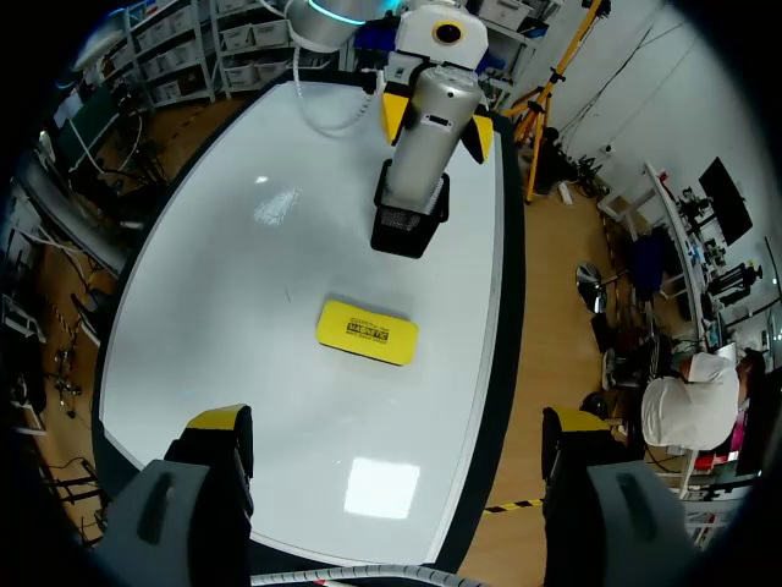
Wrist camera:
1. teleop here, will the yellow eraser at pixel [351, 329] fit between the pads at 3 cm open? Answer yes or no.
no
